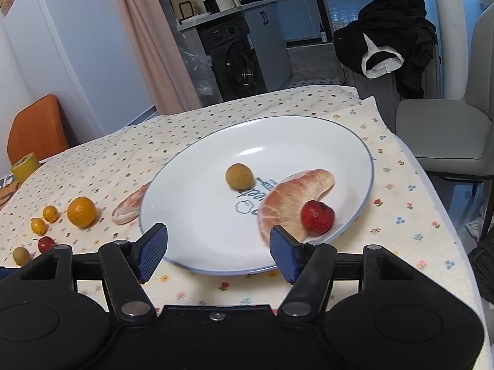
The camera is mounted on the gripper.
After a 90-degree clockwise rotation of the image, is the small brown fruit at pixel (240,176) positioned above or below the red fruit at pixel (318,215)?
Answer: above
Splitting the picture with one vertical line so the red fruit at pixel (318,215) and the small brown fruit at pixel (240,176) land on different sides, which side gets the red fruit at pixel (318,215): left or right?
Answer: right
